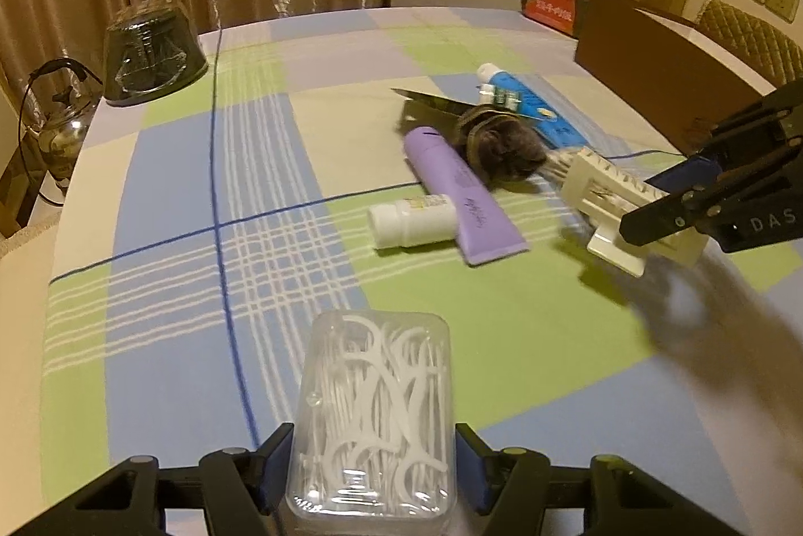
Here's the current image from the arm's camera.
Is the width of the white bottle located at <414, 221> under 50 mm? yes
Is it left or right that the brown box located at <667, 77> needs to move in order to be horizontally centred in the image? left
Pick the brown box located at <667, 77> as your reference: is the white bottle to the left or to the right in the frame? left
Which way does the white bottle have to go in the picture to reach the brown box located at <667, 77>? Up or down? up
